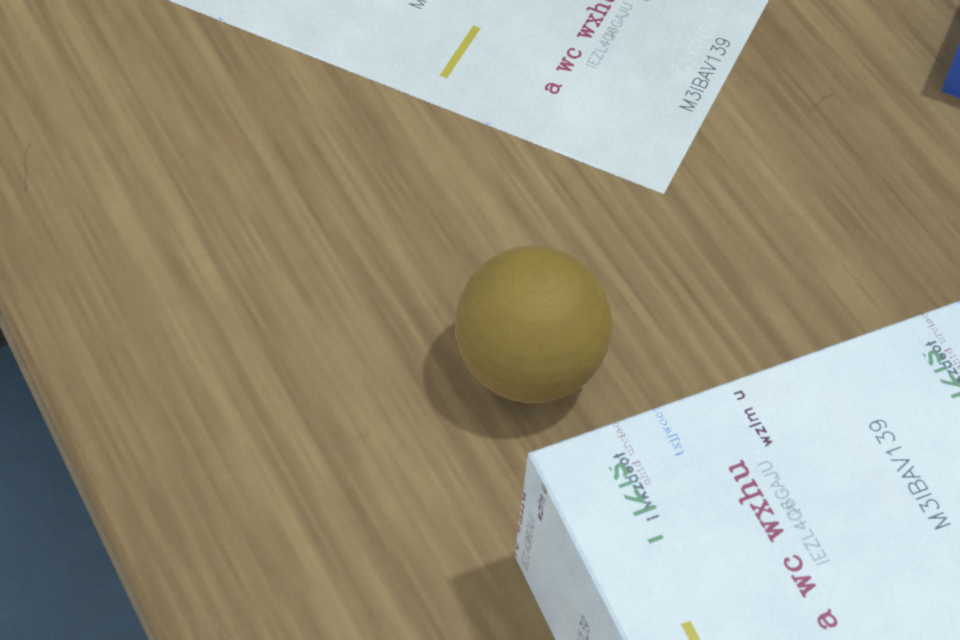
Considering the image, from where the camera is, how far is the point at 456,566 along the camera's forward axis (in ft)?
1.508

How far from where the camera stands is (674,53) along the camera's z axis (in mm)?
568

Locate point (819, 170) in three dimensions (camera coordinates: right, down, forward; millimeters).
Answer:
(105, -46, 543)

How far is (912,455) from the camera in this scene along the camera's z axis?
0.421 meters

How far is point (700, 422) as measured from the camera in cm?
42.4

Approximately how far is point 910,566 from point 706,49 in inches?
8.69

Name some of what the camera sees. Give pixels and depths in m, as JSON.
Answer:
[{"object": "ball", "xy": [533, 324], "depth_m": 0.457}]

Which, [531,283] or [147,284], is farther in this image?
[147,284]

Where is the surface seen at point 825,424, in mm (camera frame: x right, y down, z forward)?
(83, 25, 425)

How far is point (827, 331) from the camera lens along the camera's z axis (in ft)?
1.667

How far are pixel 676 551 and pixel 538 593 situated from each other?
0.058 meters

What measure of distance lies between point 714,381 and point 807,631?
11.5 centimetres

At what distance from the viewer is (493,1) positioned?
577 millimetres

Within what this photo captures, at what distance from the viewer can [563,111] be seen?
0.551 m

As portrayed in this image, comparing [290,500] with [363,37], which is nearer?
[290,500]

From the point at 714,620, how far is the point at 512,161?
19.0 cm

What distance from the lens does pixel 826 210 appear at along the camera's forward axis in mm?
534

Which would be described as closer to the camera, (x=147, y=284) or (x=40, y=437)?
(x=147, y=284)
